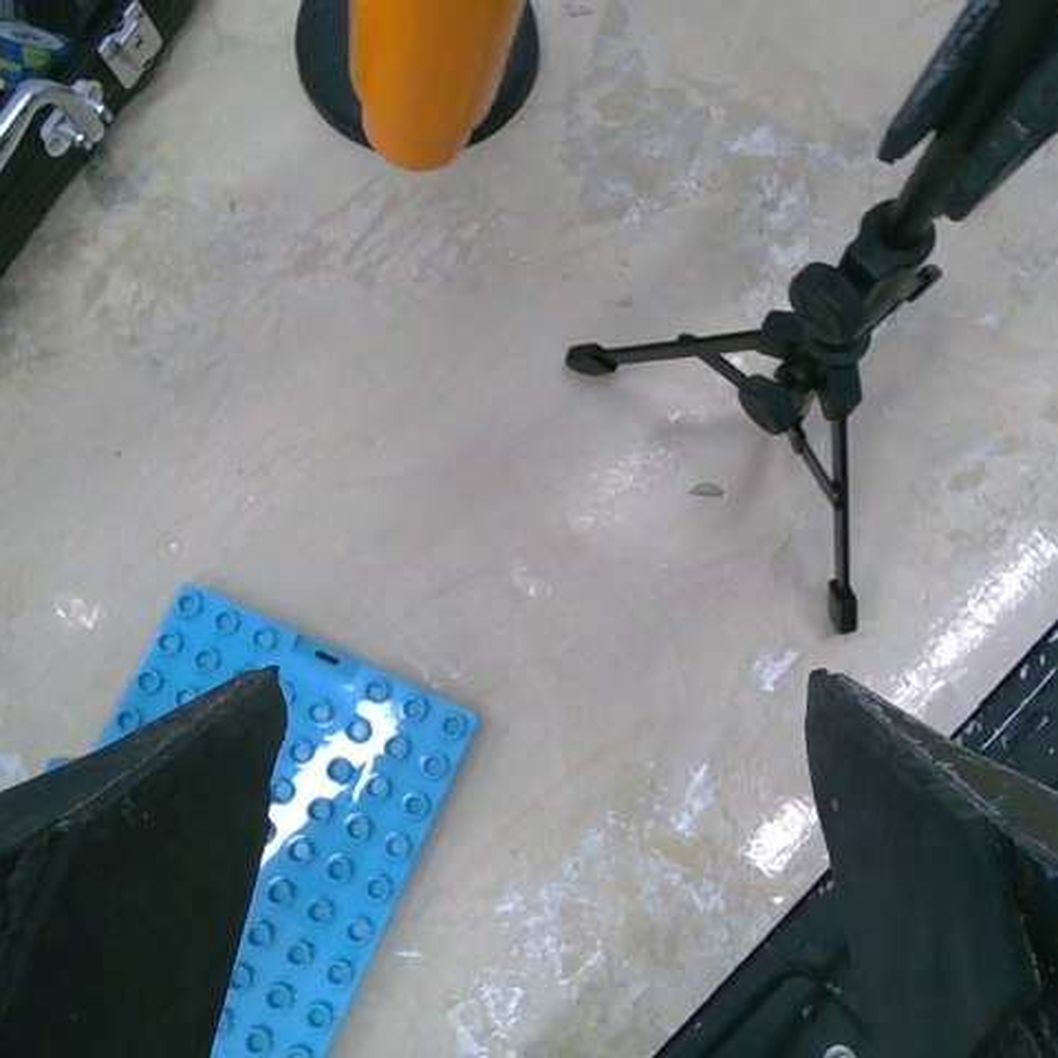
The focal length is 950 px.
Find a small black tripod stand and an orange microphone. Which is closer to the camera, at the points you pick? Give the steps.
Small black tripod stand: pixel (1037, 60), depth ≈ 17.1 cm
Orange microphone: pixel (419, 67), depth ≈ 19.5 cm
Depths: 17.1 < 19.5
Closer to the camera: small black tripod stand
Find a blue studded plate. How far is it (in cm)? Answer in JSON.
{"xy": [375, 743], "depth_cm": 35.8}
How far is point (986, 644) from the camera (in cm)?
39.1
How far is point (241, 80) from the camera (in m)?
0.43
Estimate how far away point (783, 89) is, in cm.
43.9
